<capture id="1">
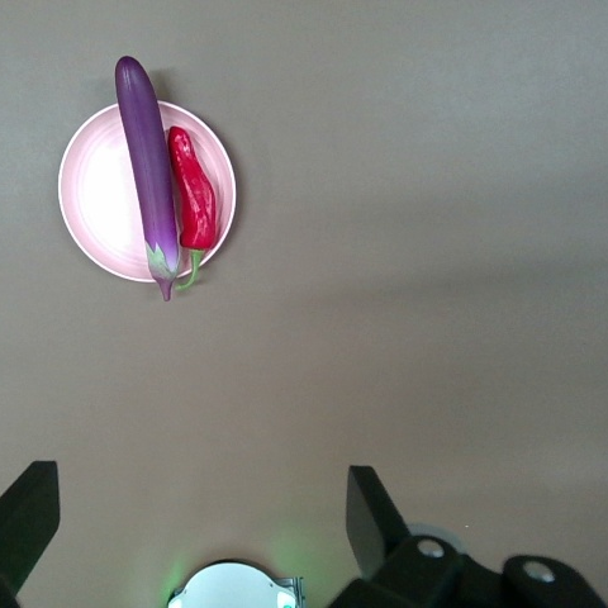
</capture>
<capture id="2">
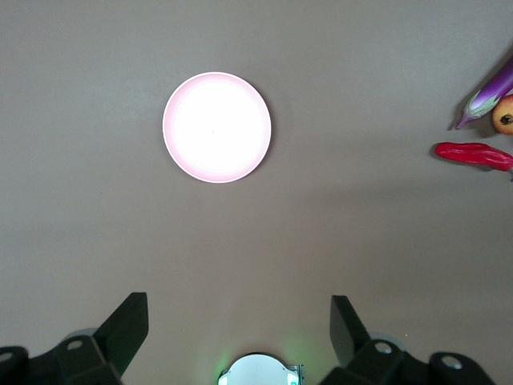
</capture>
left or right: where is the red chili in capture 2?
right
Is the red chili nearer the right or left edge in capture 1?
left
